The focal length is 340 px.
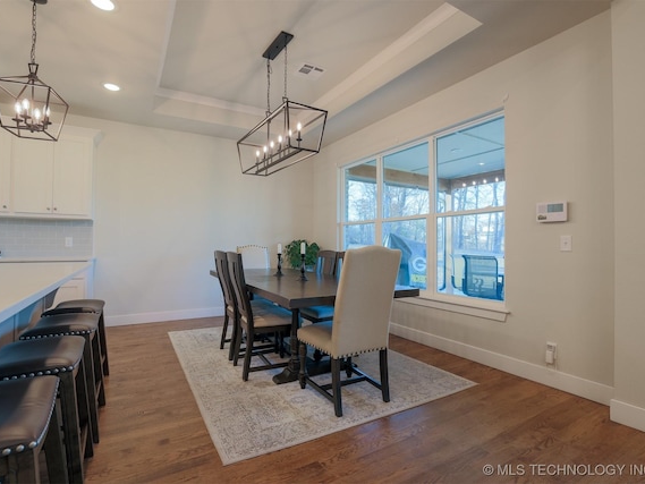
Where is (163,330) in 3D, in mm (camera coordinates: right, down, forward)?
(-2032, 1134, 4368)

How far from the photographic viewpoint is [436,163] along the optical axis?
3.88m

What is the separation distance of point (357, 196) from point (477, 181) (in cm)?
213

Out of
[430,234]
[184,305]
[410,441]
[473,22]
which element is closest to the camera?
[410,441]

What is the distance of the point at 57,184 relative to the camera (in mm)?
4097

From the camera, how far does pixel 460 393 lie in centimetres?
257

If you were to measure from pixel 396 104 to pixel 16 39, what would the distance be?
11.9 ft

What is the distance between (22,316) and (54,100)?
9.92 feet

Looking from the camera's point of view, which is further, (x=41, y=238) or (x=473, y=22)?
(x=41, y=238)

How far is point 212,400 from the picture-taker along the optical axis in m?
2.43

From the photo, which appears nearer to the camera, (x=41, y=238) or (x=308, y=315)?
(x=308, y=315)

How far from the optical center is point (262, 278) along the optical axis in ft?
11.2

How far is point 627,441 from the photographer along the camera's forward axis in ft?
6.44

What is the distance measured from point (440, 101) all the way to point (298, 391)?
10.7 ft

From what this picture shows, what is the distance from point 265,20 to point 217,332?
3.42 m

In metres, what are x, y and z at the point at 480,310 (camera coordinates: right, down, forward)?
(1.54, 0.66, 3.27)

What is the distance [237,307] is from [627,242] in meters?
2.93

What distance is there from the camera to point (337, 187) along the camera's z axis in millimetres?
5587

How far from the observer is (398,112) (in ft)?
14.1

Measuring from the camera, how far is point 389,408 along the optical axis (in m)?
2.33

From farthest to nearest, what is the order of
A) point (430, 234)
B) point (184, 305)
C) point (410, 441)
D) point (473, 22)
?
point (184, 305)
point (430, 234)
point (473, 22)
point (410, 441)

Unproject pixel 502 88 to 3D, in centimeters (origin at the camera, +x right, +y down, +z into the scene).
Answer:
(167, -141, 310)

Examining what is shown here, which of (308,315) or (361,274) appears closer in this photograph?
(361,274)
